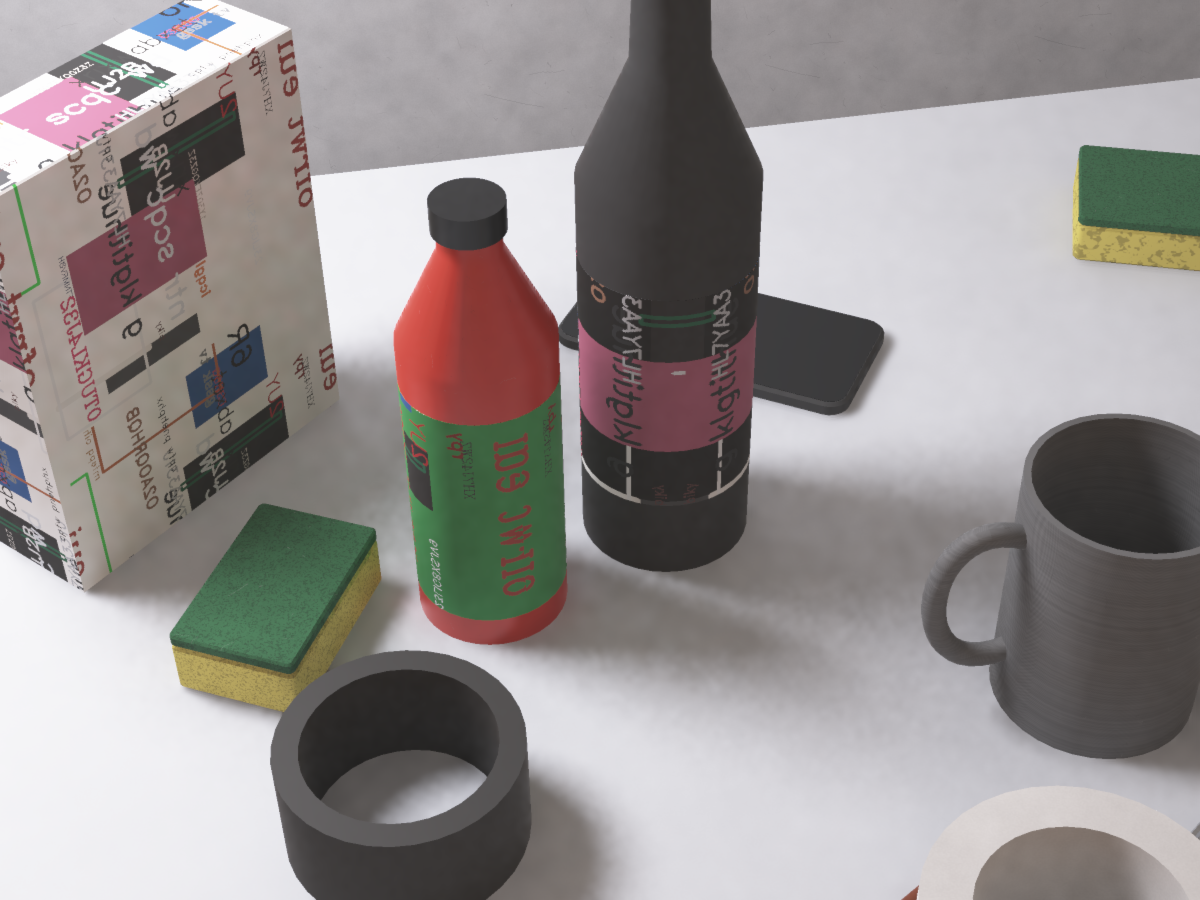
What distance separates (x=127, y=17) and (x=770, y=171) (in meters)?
0.503

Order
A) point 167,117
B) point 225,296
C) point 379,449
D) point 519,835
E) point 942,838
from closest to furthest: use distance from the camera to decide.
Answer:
point 942,838
point 519,835
point 167,117
point 225,296
point 379,449

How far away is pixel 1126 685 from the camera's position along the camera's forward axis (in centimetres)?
74.8

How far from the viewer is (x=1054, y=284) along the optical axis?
102.5 cm

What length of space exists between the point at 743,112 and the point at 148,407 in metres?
0.748

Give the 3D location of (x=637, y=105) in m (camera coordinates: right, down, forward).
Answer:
(0.014, -0.131, 0.732)

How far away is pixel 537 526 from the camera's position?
31.32 inches

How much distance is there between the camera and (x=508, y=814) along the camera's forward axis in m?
0.714

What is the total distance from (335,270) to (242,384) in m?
0.168

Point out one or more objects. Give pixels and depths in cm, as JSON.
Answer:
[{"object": "sponge", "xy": [276, 607], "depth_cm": 80.3}]

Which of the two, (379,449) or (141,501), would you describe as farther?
(379,449)

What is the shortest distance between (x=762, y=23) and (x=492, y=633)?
2.447ft

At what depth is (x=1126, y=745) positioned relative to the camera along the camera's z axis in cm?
77.2

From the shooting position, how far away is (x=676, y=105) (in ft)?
2.387

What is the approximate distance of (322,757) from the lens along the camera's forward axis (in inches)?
29.78

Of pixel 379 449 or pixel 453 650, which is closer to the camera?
pixel 453 650

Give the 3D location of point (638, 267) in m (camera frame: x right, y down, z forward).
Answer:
(0.015, -0.072, 0.756)

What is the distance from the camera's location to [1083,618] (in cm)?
73.2
